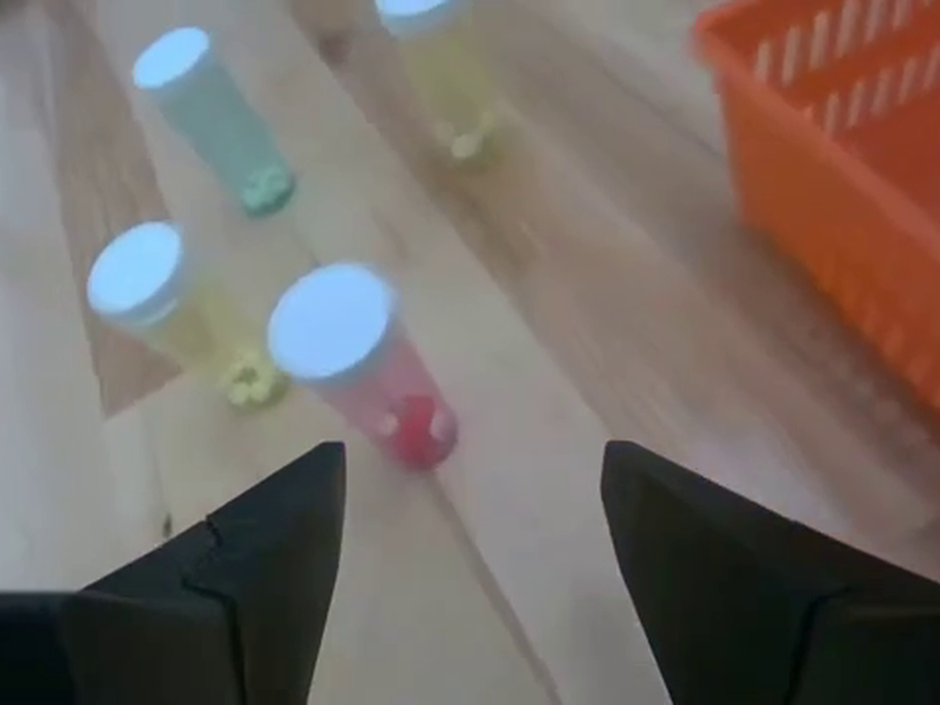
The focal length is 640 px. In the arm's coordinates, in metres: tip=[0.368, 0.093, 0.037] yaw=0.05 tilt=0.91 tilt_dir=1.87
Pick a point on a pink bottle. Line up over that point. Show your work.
Pink bottle: at (357, 363)
Spot straight below the gripper: (524, 535)
Error right in the picture ≈ -0.020 m
Error up in the picture ≈ 0.019 m
Picture right, in the arm's axes = (cos(yaw), sin(yaw)) = (cos(0.05), sin(0.05)) = (0.999, 0.050)
Picture up, in the arm's axes = (-sin(yaw), cos(yaw)) = (-0.050, 0.999)
Move = error right × picture right + error up × picture up = -0.020 × (0.999, 0.050) + 0.019 × (-0.050, 0.999) = (-0.021, 0.018) m
Target = tip + move = (0.368, 0.093) + (-0.021, 0.018) = (0.347, 0.111) m
Length of the move = √((-0.021)² + 0.018²) = 0.028 m
Lined up already (within 0.02 m)? 0.028 ≥ 0.02, so no
